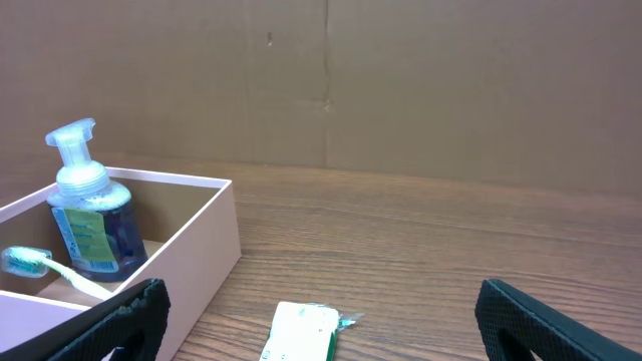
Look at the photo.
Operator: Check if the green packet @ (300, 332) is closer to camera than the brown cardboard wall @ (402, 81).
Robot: Yep.
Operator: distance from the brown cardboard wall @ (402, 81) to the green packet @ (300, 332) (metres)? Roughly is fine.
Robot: 0.44 m.
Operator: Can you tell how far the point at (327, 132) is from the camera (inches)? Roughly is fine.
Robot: 24 in.
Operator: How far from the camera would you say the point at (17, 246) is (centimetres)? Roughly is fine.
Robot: 32 cm.
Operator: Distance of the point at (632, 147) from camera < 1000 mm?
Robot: Yep.
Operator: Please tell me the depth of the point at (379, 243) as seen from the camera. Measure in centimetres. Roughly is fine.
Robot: 43 cm.
